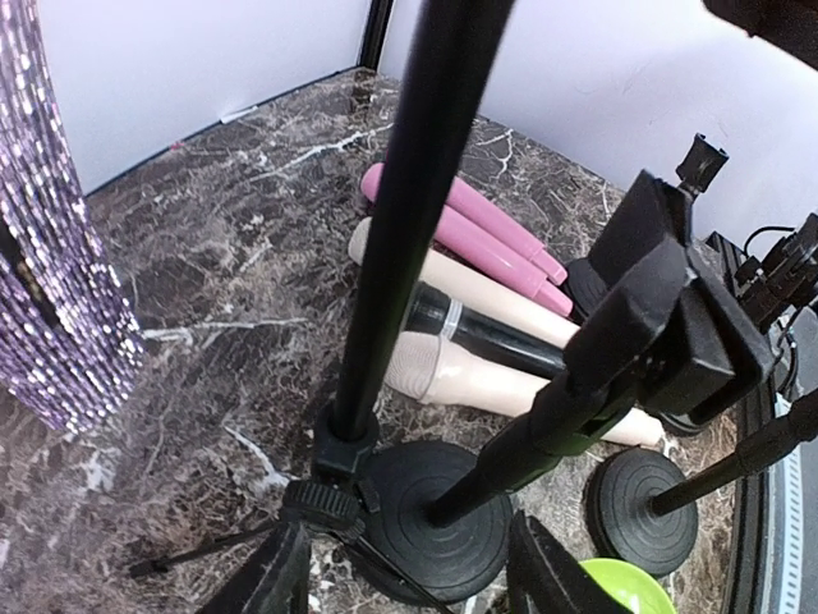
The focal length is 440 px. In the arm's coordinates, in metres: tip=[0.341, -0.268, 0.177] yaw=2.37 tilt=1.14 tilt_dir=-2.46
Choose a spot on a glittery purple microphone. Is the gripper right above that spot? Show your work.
Glittery purple microphone: pixel (69, 331)
Spot straight below the gripper: (334, 588)
Error right in the picture: about -0.160 m
Error up in the picture: about 0.093 m
Picture right, in the arm's axes = (cos(yaw), sin(yaw)) = (cos(2.37), sin(2.37)) = (-0.717, 0.697)
Picture up, in the arm's axes = (-sin(yaw), cos(yaw)) = (-0.697, -0.717)
Move = error right * picture right + error up * picture up = -0.160 * (-0.717, 0.697) + 0.093 * (-0.697, -0.717) = (0.050, -0.178) m
Target = tip + move = (0.341, -0.268) + (0.050, -0.178) = (0.391, -0.446) m
Length of the move = sqrt(0.050^2 + (-0.178)^2) = 0.185 m
Lined up (within 0.02 m)? 0.185 >= 0.02, so no
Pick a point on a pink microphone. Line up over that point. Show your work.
Pink microphone: pixel (467, 201)
Spot straight below the gripper: (334, 588)
Error right in the picture: about 0.102 m
Error up in the picture: about 0.346 m
Picture right, in the arm's axes = (cos(yaw), sin(yaw)) = (cos(2.37), sin(2.37)) = (-0.717, 0.697)
Picture up, in the arm's axes = (-sin(yaw), cos(yaw)) = (-0.697, -0.717)
Move = error right * picture right + error up * picture up = 0.102 * (-0.717, 0.697) + 0.346 * (-0.697, -0.717) = (-0.314, -0.177) m
Target = tip + move = (0.341, -0.268) + (-0.314, -0.177) = (0.027, -0.445) m
Length of the move = sqrt((-0.314)^2 + (-0.177)^2) = 0.360 m
Lined up to begin with (within 0.02 m)? 0.360 >= 0.02, so no
